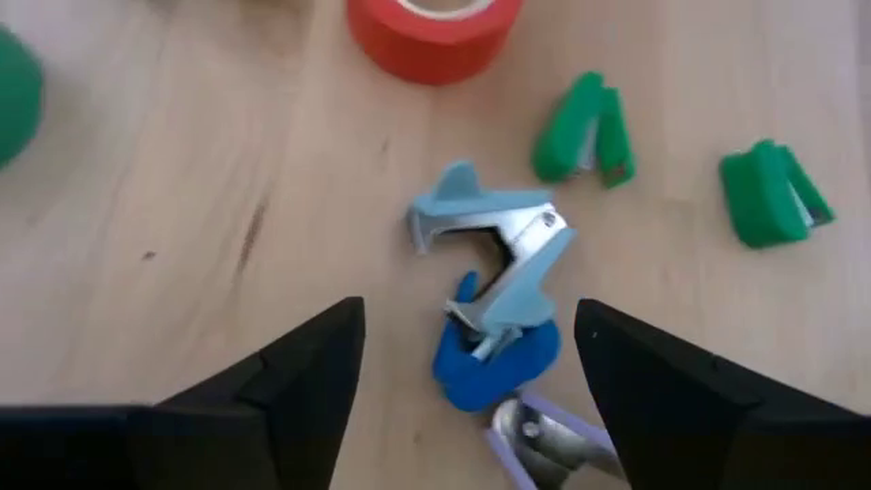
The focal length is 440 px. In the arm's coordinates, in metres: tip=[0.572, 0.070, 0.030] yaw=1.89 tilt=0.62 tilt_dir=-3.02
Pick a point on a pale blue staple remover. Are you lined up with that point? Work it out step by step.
Pale blue staple remover: pixel (535, 272)
Where the gripper would land if it went straight down: (453, 327)
Offset right in the image ≈ 0.024 m
Offset up in the image ≈ 0.016 m
Image right, in the arm's axes = (cos(yaw), sin(yaw)) = (cos(1.89), sin(1.89)) = (-0.314, 0.949)
Image up, in the arm's axes = (-sin(yaw), cos(yaw)) = (-0.949, -0.314)
Move = offset right * image right + offset up * image up = 0.024 * (-0.314, 0.949) + 0.016 * (-0.949, -0.314) = (-0.023, 0.018) m
Target = tip + move = (0.572, 0.070) + (-0.023, 0.018) = (0.549, 0.088) m
Distance to move = sqrt((-0.023)^2 + 0.018^2) = 0.029 m
Lined up (within 0.02 m)? 0.029 >= 0.02, so no
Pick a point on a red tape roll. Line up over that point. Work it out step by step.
Red tape roll: pixel (434, 25)
Where the gripper would land if it went straight down: (453, 327)
Offset right in the image ≈ -0.009 m
Offset up in the image ≈ 0.093 m
Image right, in the arm's axes = (cos(yaw), sin(yaw)) = (cos(1.89), sin(1.89)) = (-0.314, 0.949)
Image up, in the arm's axes = (-sin(yaw), cos(yaw)) = (-0.949, -0.314)
Move = offset right * image right + offset up * image up = -0.009 * (-0.314, 0.949) + 0.093 * (-0.949, -0.314) = (-0.085, -0.038) m
Target = tip + move = (0.572, 0.070) + (-0.085, -0.038) = (0.487, 0.032) m
Distance to move = sqrt((-0.085)^2 + (-0.038)^2) = 0.093 m
Already lined up (within 0.02 m)? 0.093 >= 0.02, so no
